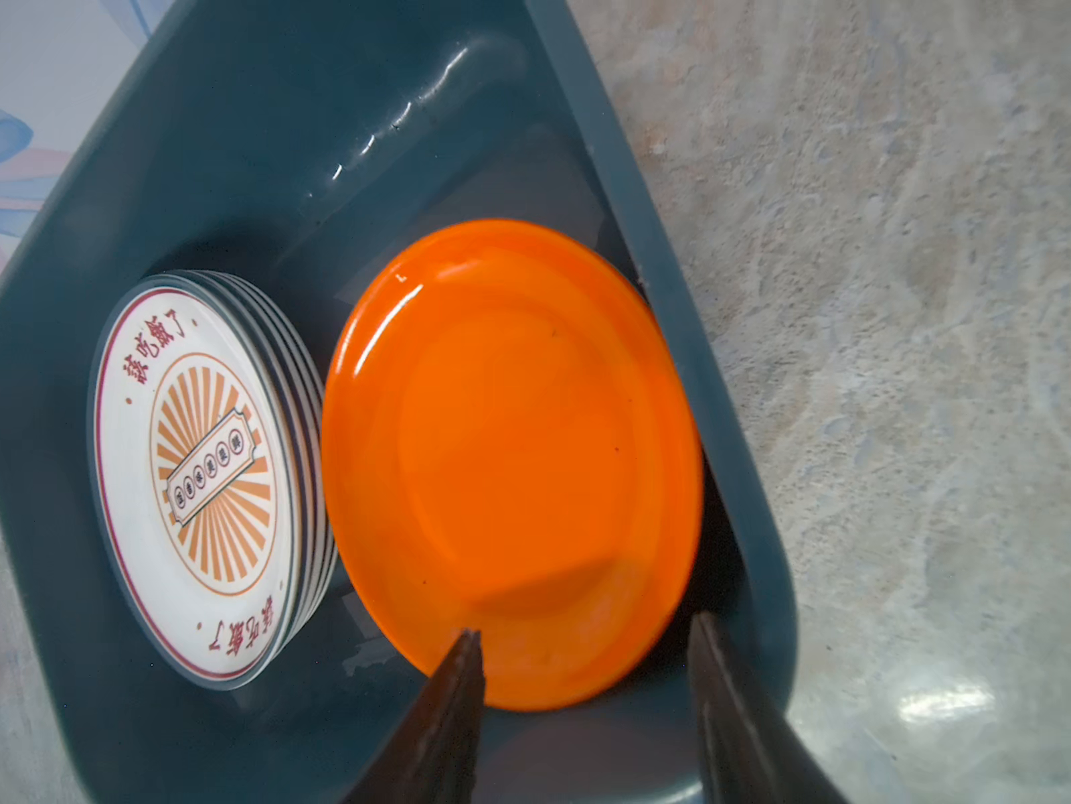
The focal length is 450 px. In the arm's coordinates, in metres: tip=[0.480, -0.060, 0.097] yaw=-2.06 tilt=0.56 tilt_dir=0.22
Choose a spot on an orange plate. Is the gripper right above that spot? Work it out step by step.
Orange plate: pixel (511, 447)
Where the gripper would land: (639, 579)
Error right in the picture ≈ -0.048 m
Error up in the picture ≈ 0.033 m
Picture right, in the arm's axes = (cos(yaw), sin(yaw)) = (cos(-2.06), sin(-2.06)) = (-0.470, -0.883)
Picture up, in the arm's axes = (-sin(yaw), cos(yaw)) = (0.883, -0.470)
Move = error right × picture right + error up × picture up = -0.048 × (-0.470, -0.883) + 0.033 × (0.883, -0.470) = (0.052, 0.027) m
Goal = tip + move = (0.480, -0.060) + (0.052, 0.027) = (0.532, -0.033) m
Distance to move = √(0.052² + 0.027²) = 0.059 m
Lined up (within 0.02 m)? 0.059 ≥ 0.02, so no
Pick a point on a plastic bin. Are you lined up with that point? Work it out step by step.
Plastic bin: pixel (300, 132)
Where the gripper would land: (639, 579)
Error right in the picture ≈ -0.147 m
Error up in the picture ≈ 0.151 m
Picture right, in the arm's axes = (cos(yaw), sin(yaw)) = (cos(-2.06), sin(-2.06)) = (-0.470, -0.883)
Picture up, in the arm's axes = (-sin(yaw), cos(yaw)) = (0.883, -0.470)
Move = error right × picture right + error up × picture up = -0.147 × (-0.470, -0.883) + 0.151 × (0.883, -0.470) = (0.202, 0.059) m
Goal = tip + move = (0.480, -0.060) + (0.202, 0.059) = (0.682, -0.001) m
Distance to move = √(0.202² + 0.059²) = 0.210 m
Lined up (within 0.02 m)? 0.210 ≥ 0.02, so no
